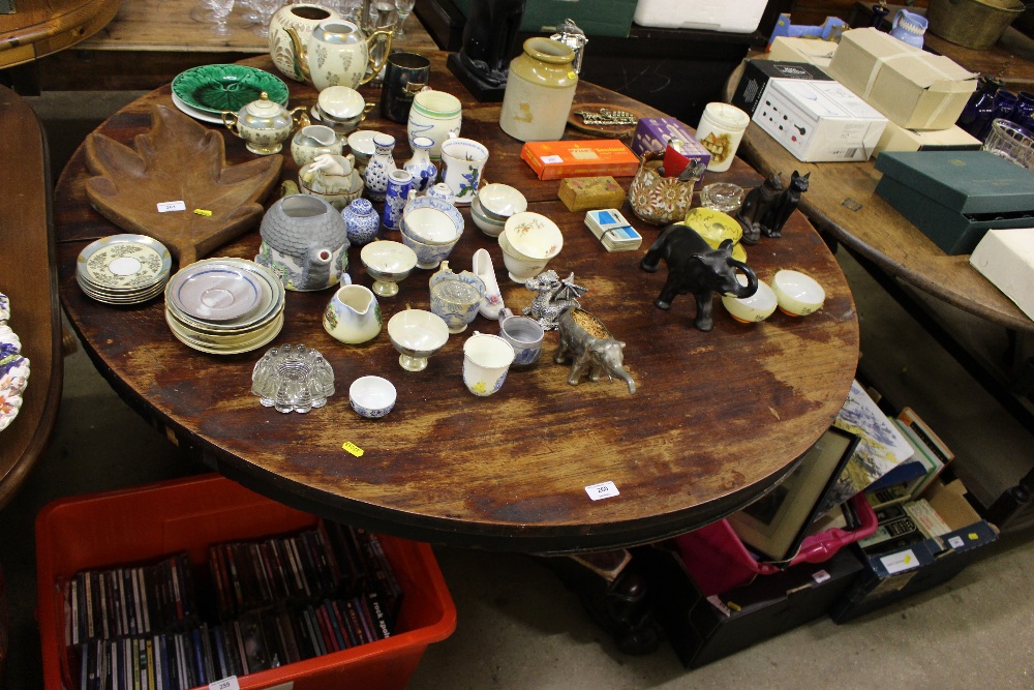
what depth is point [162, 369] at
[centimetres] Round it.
139cm

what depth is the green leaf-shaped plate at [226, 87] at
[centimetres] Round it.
189cm

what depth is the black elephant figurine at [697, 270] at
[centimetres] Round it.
157cm

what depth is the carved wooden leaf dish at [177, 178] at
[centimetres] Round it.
164cm

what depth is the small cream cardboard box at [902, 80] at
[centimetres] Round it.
213cm

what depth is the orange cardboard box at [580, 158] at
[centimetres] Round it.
187cm

